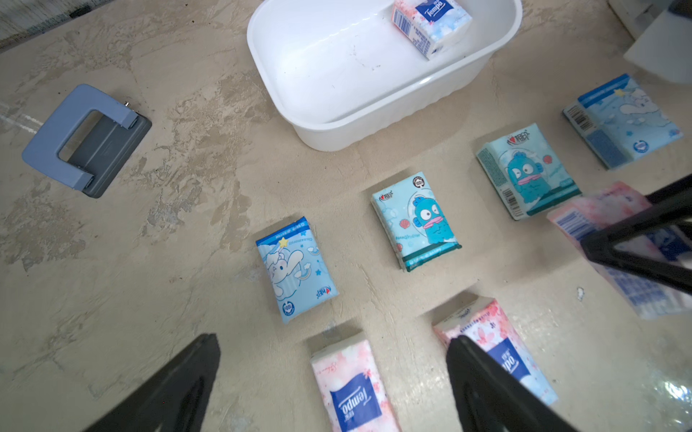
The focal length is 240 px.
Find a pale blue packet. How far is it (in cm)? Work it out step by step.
Pixel: (304, 287)
Edges: (278, 230), (311, 308)
Apparent size = √((311 − 278)² + (308 − 230)²) = 85 px
Real size ≈ 7.0 cm
Distance from the camera = focal length × real size ÷ apparent size = 240 × 7.0 ÷ 85 = 19.8 cm
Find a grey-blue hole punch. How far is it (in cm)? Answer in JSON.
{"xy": [87, 173], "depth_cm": 25.9}
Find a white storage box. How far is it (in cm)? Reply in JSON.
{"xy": [347, 77], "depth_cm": 28.3}
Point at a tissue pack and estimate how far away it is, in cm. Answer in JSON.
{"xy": [532, 180], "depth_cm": 21.2}
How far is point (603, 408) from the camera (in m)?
0.192
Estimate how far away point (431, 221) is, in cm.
21.0
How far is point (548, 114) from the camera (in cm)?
25.7
